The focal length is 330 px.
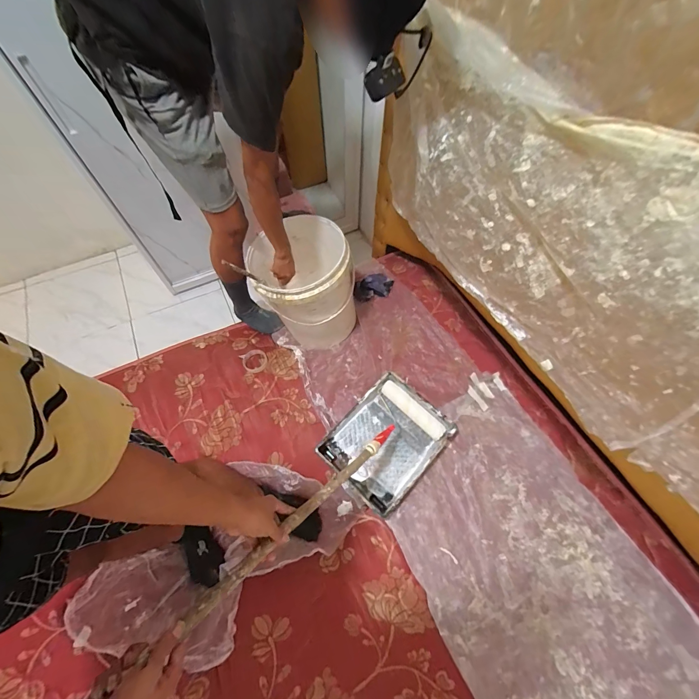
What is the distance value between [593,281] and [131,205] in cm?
158.3

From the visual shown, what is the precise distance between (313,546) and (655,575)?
2.895 feet

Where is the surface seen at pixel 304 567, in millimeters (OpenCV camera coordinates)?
(-123, 596, 891)

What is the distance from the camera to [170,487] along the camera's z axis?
42.7cm

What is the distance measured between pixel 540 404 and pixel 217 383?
3.579ft

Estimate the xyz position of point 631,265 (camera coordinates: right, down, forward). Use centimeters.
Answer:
(47.4, -14.2, 54.8)

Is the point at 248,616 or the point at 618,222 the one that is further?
the point at 248,616

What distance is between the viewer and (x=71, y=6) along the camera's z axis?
0.540 metres

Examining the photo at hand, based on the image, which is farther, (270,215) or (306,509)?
(270,215)

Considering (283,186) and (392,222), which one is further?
(283,186)

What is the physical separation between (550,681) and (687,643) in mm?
332

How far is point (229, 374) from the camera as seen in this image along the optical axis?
114.3 cm

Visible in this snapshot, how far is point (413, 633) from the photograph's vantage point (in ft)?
2.653

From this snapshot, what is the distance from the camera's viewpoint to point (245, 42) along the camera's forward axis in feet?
2.053

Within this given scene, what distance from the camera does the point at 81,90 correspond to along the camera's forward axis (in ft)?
2.950

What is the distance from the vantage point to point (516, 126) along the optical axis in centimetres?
63.7

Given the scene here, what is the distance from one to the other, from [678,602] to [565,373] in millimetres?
657

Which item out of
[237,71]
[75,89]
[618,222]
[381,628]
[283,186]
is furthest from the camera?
[283,186]

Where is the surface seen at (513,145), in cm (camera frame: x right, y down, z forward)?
(32.9, -40.9, 65.1)

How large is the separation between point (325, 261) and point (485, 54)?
2.301 ft

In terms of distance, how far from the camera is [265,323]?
49.44 inches

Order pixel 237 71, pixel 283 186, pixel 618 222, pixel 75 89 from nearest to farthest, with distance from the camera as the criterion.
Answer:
1. pixel 618 222
2. pixel 237 71
3. pixel 75 89
4. pixel 283 186

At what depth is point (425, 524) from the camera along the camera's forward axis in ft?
3.006
